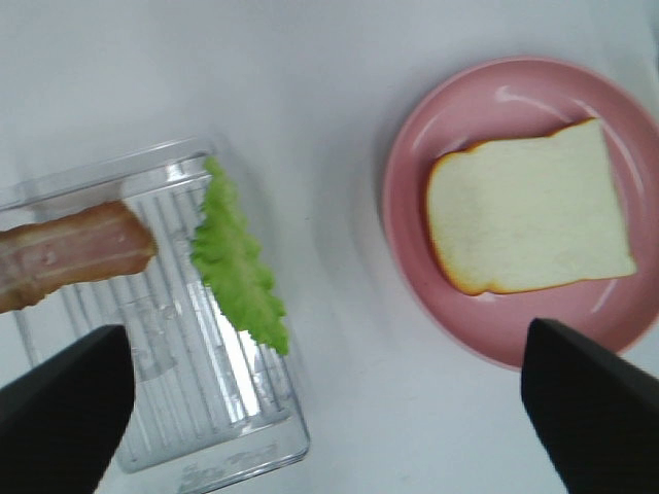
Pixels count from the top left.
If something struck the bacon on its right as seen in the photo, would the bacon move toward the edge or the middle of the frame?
The edge.

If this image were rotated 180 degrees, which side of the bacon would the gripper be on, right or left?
Left.

